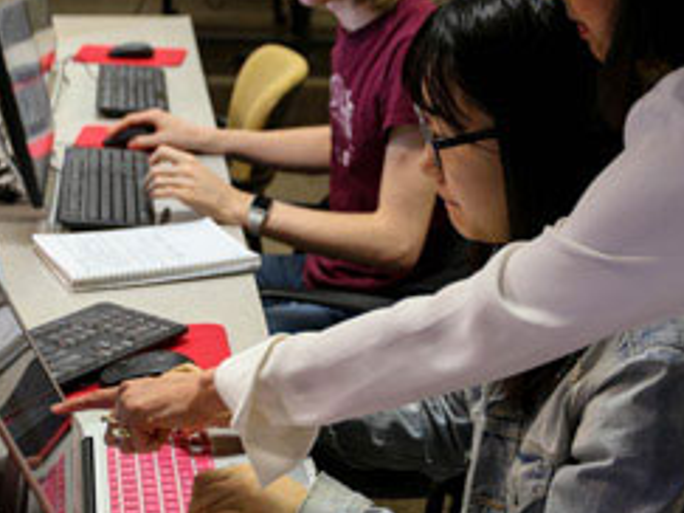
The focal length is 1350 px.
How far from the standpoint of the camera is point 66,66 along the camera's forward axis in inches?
129

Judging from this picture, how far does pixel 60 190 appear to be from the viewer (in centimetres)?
232

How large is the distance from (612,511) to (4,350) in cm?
56

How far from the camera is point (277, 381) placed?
1249 mm

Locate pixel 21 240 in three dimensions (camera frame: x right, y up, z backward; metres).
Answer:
(-0.50, 0.03, -2.15)

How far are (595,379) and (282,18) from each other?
19.2 ft

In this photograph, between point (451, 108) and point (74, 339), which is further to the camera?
point (74, 339)

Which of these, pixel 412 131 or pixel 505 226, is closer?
pixel 505 226

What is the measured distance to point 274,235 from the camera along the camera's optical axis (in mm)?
2196

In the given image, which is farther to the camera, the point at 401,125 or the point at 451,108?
the point at 401,125

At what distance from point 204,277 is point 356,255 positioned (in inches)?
11.1

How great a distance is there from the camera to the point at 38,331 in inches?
69.2

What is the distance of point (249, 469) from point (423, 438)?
1.04 ft

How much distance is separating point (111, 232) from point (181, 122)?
0.57 m

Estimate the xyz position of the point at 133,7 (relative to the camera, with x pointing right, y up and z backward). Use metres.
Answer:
(-1.07, 1.29, -7.07)

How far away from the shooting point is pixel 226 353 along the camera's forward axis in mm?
1741

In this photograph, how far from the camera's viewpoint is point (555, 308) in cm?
108

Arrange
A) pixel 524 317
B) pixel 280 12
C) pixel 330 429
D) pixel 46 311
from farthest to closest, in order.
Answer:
pixel 280 12
pixel 46 311
pixel 330 429
pixel 524 317

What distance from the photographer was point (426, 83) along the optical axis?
141 cm

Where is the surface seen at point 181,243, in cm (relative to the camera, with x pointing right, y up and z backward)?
(-24, 2, -209)

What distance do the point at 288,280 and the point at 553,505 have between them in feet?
4.14

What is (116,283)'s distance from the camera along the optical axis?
1.96 meters

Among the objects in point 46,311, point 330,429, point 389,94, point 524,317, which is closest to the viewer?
point 524,317
